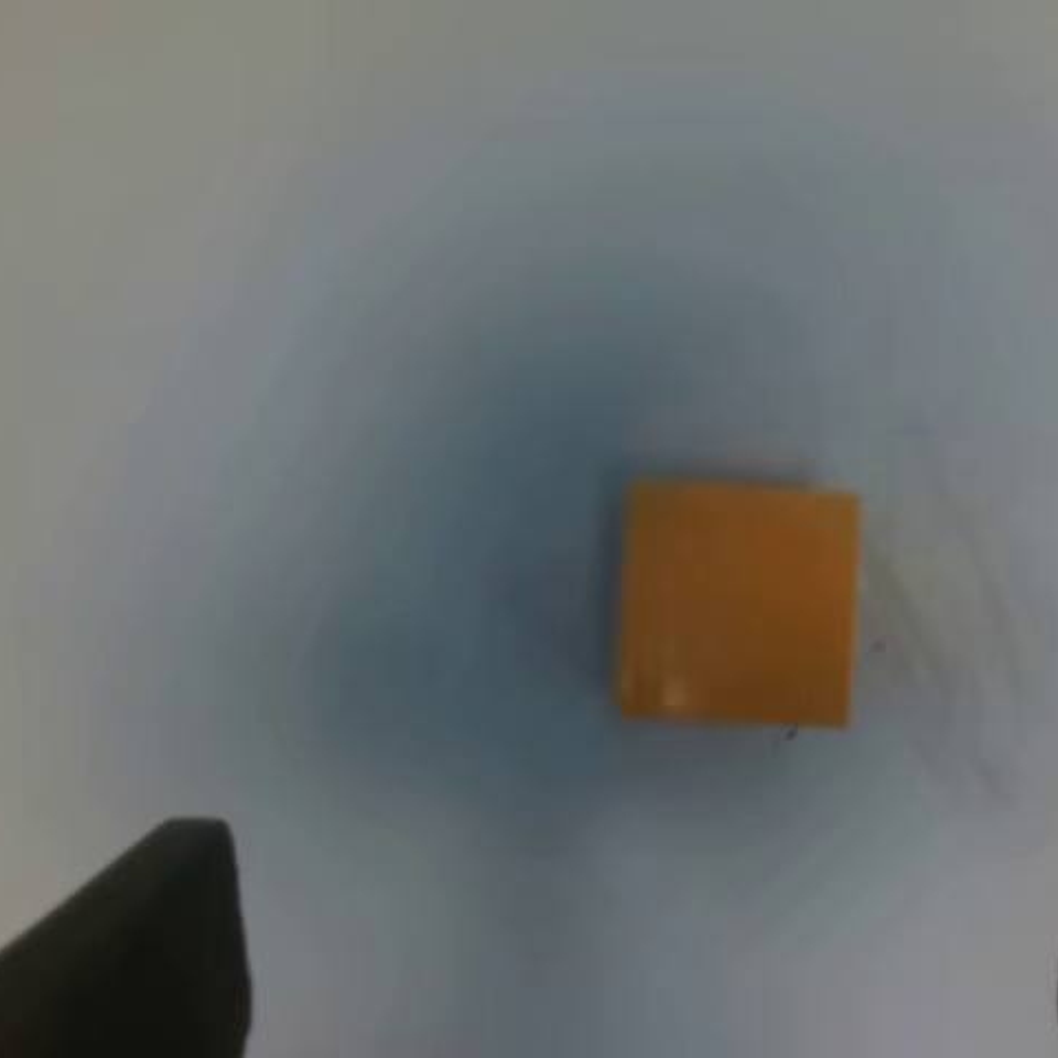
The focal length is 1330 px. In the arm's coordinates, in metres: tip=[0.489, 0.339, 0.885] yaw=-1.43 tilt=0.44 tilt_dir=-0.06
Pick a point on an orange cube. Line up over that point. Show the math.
Orange cube: pixel (737, 627)
Going straight down, the gripper lands at: (581, 707)
Gap right in the picture ≈ 0.024 m
Gap up in the picture ≈ 0.018 m
Picture right, in the arm's axes = (cos(yaw), sin(yaw)) = (cos(-1.43), sin(-1.43)) = (0.140, -0.990)
Picture up, in the arm's axes = (-sin(yaw), cos(yaw)) = (0.990, 0.140)
Move = gap right · picture right + gap up · picture up = 0.024 · (0.140, -0.990) + 0.018 · (0.990, 0.140) = (0.021, -0.021) m
New position = tip + move = (0.489, 0.339) + (0.021, -0.021) = (0.510, 0.318) m
Distance to move = √(0.021² + (-0.021)²) = 0.030 m
Lined up already (within 0.02 m)? 0.030 ≥ 0.02, so no
